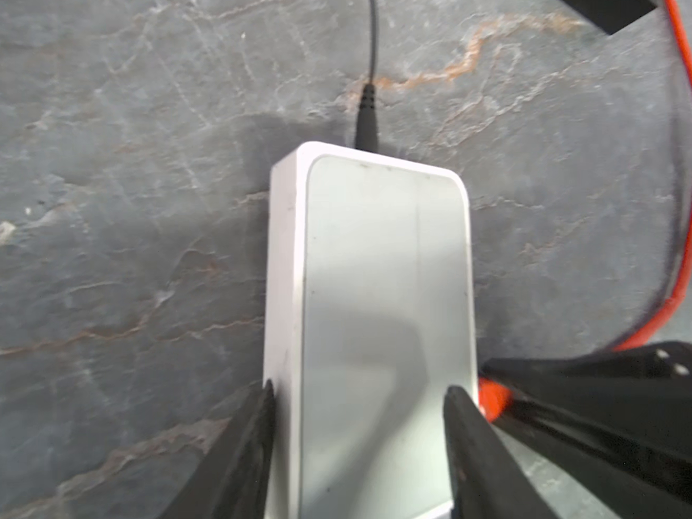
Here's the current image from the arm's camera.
Drawing a vertical line through the plug at pixel column 493, row 399, how many of the switch at pixel column 381, row 282 and the plug at pixel column 493, row 399 lie strictly to its right in the picture: none or one?
none

If the plug at pixel column 493, row 399 slid into the switch at pixel column 381, row 282, which way would the switch at pixel column 381, row 282 get knocked from the camera's view, right or left?
left

